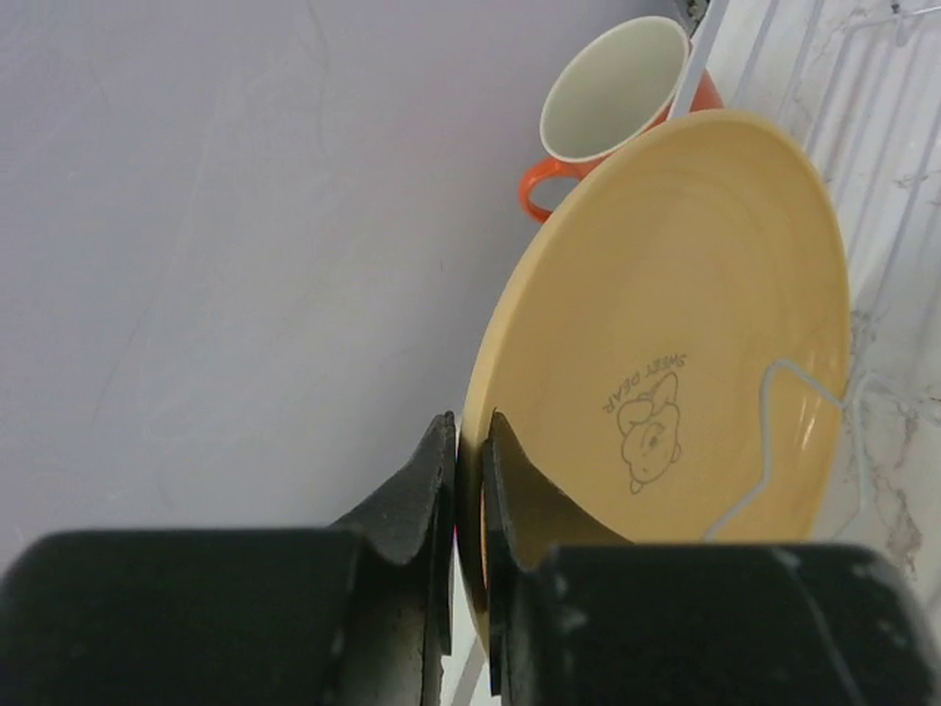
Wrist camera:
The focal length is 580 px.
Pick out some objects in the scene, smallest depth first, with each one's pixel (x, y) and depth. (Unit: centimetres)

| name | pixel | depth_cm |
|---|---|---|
| white wire dish rack | [857, 84] | 30.6 |
| orange and white mug | [621, 86] | 31.2 |

